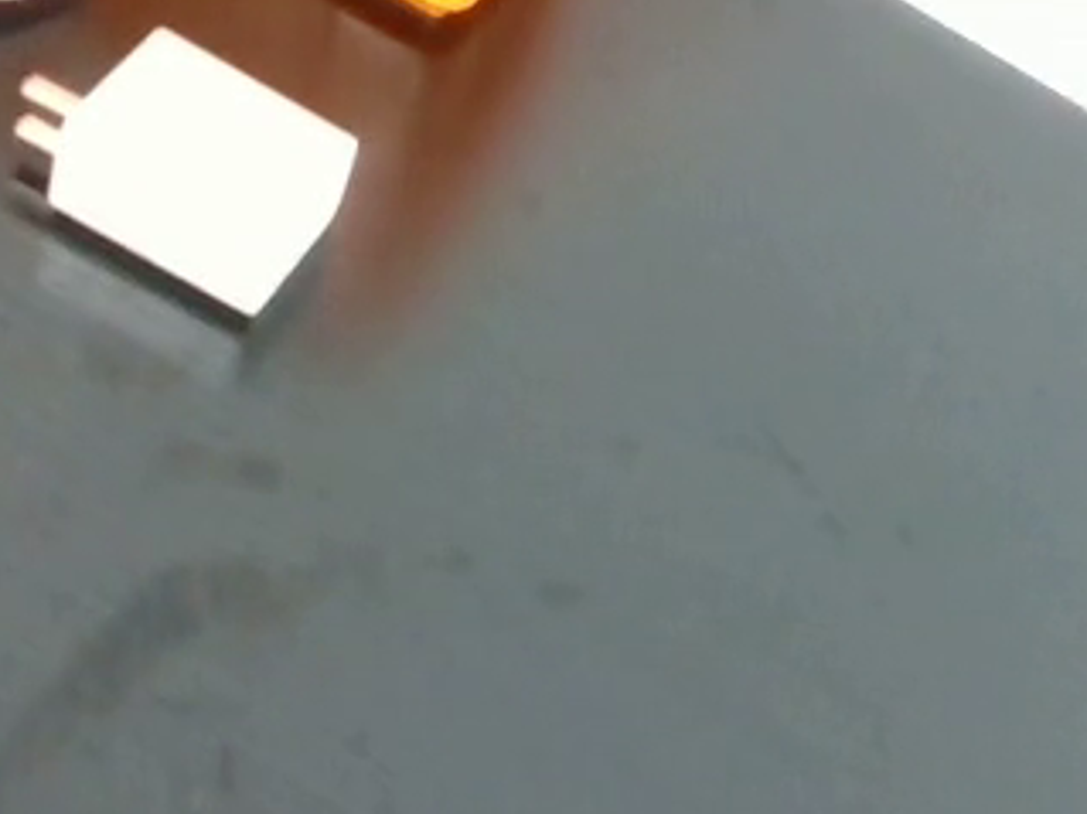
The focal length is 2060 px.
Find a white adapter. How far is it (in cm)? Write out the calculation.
Location: (199, 168)
Edge pixels: (36, 75), (315, 240)
Span in the image = sqrt((315 - 36)^2 + (240 - 75)^2) = 324 px
Physical span: about 7.3 cm
Depth = focal length * physical span / span in the image = 2060 * 7.3 / 324 = 46.4 cm
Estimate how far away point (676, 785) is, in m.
0.464
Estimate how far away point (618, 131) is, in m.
0.594
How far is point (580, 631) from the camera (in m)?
0.479
